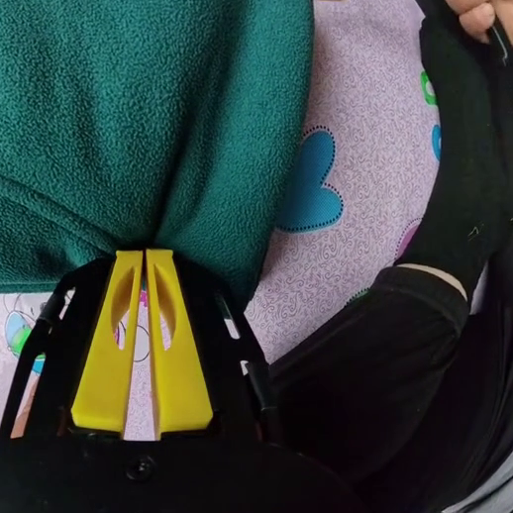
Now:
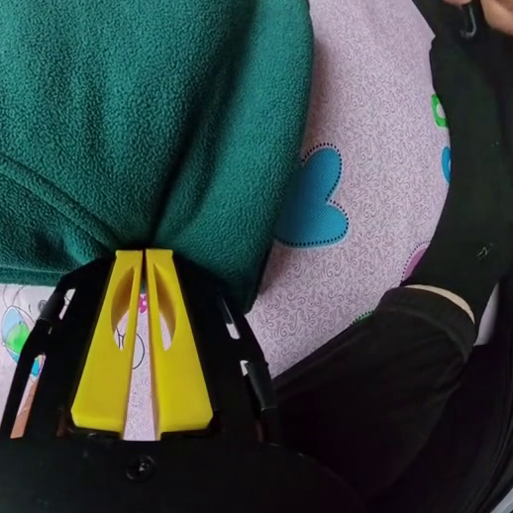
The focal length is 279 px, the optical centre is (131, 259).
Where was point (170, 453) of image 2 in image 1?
on the gripper
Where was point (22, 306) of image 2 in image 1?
[24, 310]
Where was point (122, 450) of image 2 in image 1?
on the gripper
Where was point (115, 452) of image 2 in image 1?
on the gripper
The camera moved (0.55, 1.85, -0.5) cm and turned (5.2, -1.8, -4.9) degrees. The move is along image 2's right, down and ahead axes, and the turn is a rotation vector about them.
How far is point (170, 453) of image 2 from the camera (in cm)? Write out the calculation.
In image 1: it moves with the camera, so can't triangulate
Depth ≈ 5.0 cm
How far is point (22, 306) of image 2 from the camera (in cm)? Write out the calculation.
In image 1: (24, 310)
Lens distortion: too large to triangulate
Depth ≈ 25.0 cm
